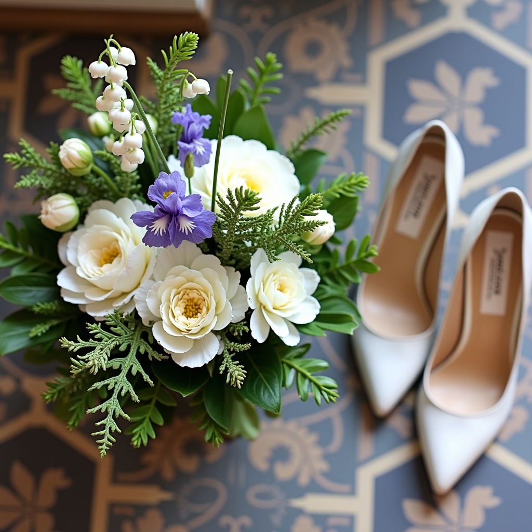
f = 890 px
Q: From the camera's point of view, which is nearer: the point at 313,160 or the flower stem at pixel 220,135?
A: The flower stem at pixel 220,135.
Q: From the camera's point of view, is the green foliage at pixel 125,364 more than 0.7 m away? Return a boolean.
A: False
Q: The green foliage at pixel 125,364 and the flower stem at pixel 220,135: distance? A rough figure will do.
A: 0.16 m.
Q: camera to the white rose at pixel 246,173 distance pls
A rough figure will do.
A: 0.59 m.
Q: Taking 1 m as the threshold, is the white high heel shoe at pixel 408,265 beyond it from the camera? Return a boolean.
A: False
Q: Tell me if the point at 459,23 is beyond 0.4 m from the camera. Return a boolean.
A: True
Q: Which sits closer to the camera, the point at 491,400 or the point at 344,306, in this frame?
A: The point at 344,306.
